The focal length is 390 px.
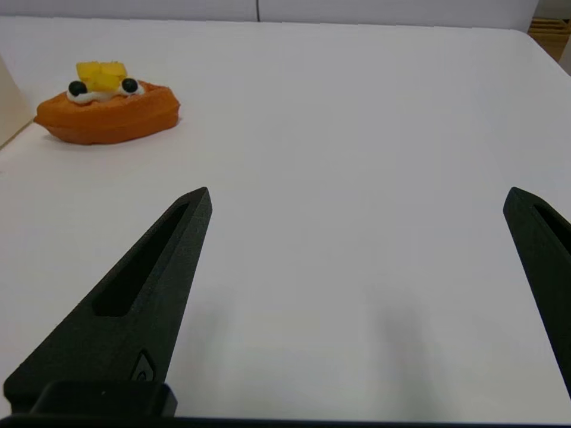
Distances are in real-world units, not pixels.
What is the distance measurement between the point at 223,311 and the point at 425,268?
0.366 feet

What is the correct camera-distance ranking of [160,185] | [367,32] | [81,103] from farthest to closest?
[367,32] → [81,103] → [160,185]

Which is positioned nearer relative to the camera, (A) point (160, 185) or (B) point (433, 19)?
(A) point (160, 185)

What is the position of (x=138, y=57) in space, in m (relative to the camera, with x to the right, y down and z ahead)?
(-0.183, -0.197, 0.500)

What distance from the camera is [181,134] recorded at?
341mm

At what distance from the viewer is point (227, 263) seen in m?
0.221

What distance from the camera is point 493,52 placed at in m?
0.490

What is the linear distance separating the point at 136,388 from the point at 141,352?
0.018m

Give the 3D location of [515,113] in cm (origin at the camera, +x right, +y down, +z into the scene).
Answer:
(22.3, -9.8, 35.2)

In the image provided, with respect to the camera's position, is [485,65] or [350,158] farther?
[485,65]

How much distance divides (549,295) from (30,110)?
421 mm

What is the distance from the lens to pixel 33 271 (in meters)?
0.223

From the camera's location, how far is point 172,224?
11.1 cm

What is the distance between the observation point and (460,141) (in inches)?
12.46

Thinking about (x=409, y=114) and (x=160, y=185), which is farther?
(x=409, y=114)

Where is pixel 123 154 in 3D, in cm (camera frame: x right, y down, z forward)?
(-12.8, -4.7, 31.9)

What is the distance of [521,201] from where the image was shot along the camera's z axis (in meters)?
0.109

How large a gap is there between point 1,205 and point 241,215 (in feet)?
0.530

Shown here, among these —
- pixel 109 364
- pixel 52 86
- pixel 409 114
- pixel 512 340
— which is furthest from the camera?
pixel 52 86

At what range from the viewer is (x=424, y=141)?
31.7 centimetres

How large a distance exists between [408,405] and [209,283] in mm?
116

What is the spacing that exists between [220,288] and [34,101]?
0.327 metres

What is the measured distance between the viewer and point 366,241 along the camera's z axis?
228 millimetres
